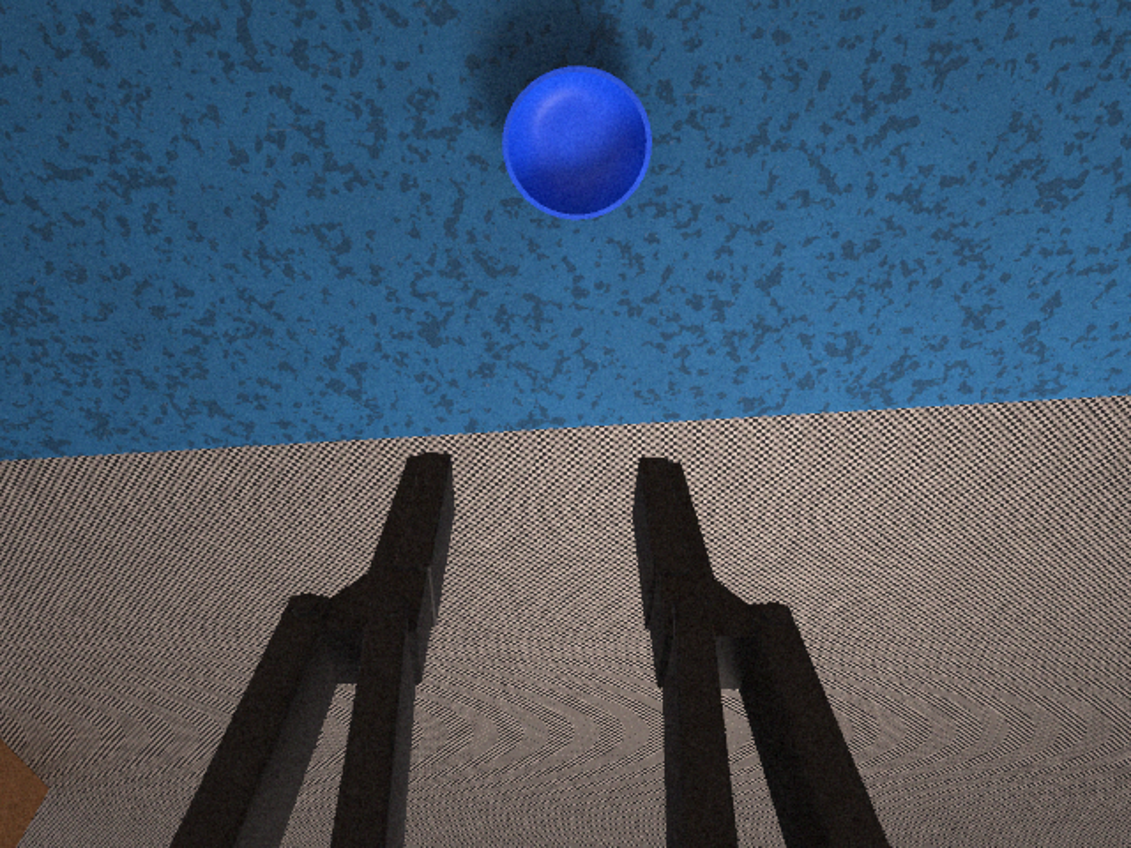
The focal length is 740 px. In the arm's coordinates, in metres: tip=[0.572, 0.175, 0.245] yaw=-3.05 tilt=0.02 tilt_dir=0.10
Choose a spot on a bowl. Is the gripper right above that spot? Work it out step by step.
Bowl: at (576, 142)
Going straight down, the gripper lands at: (562, 131)
Error right in the picture ≈ 0.009 m
Error up in the picture ≈ -0.006 m
Picture right, in the arm's axes = (cos(yaw), sin(yaw)) = (cos(-3.05), sin(-3.05)) = (-0.996, -0.091)
Picture up, in the arm's axes = (-sin(yaw), cos(yaw)) = (0.091, -0.996)
Move = error right × picture right + error up × picture up = 0.009 × (-0.996, -0.091) + (-0.006) × (0.091, -0.996) = (-0.010, 0.005) m
New position = tip + move = (0.572, 0.175) + (-0.010, 0.005) = (0.562, 0.180) m
Length of the move = √((-0.010)² + 0.005²) = 0.011 m
Lined up (within 0.02 m)? 0.011 < 0.02, so yes
